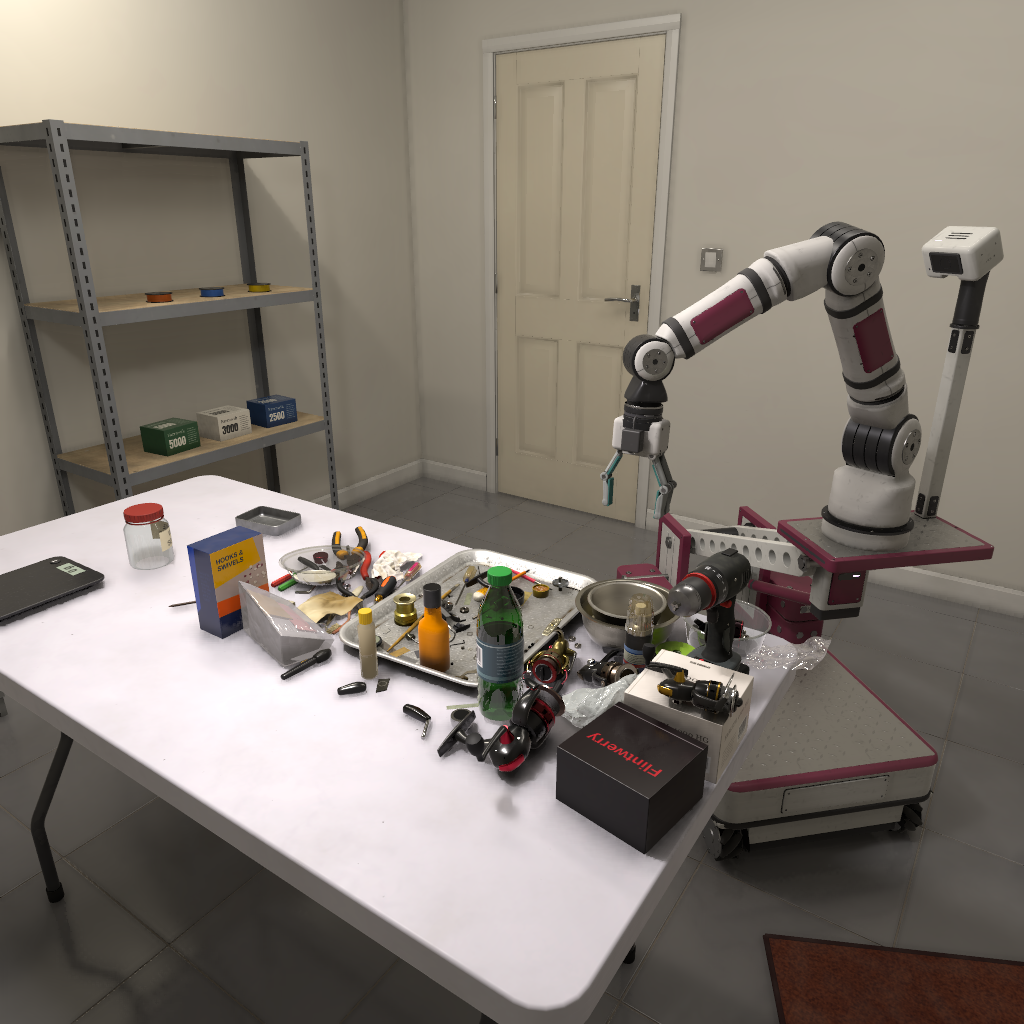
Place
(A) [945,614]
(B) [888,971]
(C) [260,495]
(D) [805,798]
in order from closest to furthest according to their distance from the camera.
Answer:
(B) [888,971] < (D) [805,798] < (C) [260,495] < (A) [945,614]

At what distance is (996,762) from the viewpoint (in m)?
2.097

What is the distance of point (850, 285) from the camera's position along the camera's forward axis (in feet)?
4.035

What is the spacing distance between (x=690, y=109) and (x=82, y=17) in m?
2.086

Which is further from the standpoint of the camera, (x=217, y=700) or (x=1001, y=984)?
(x=1001, y=984)

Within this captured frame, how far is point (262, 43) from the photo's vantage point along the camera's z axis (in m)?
2.981

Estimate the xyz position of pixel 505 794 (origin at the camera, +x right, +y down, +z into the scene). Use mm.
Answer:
(-8, 333, 922)

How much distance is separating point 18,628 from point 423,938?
36.60 inches

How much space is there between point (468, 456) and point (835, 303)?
9.551 ft

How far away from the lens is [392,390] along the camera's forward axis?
398.4 centimetres

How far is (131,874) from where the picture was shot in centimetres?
174.0

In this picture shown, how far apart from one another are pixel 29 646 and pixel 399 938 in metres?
0.828

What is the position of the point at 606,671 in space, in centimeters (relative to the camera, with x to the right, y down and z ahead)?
(13.2, 22.2, 108.8)

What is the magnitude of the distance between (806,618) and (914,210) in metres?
1.514

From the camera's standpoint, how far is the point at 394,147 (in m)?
3.652

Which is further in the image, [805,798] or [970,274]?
[805,798]

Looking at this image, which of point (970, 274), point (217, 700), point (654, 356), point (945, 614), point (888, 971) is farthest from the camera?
point (945, 614)

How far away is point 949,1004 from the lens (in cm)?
145.4

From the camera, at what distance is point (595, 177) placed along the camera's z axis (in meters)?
3.258

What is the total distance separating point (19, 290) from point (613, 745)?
2.447 metres

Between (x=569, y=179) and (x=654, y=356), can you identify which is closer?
(x=654, y=356)

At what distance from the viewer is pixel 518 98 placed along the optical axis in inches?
131.76

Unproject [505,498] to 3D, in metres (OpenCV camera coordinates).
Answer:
(-0.033, -0.069, 3.988)
